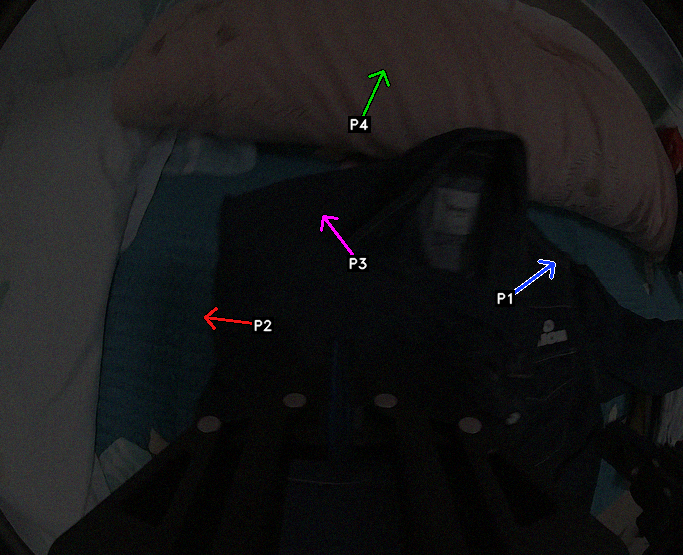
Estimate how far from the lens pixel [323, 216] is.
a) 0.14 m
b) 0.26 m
b
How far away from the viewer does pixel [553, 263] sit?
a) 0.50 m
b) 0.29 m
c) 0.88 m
b
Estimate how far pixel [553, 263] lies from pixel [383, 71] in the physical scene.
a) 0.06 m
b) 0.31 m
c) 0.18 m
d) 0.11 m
b
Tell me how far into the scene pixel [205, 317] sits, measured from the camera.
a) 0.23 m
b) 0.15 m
a
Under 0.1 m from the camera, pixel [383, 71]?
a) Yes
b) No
b
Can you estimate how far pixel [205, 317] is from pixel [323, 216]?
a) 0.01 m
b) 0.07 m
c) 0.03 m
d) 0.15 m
d
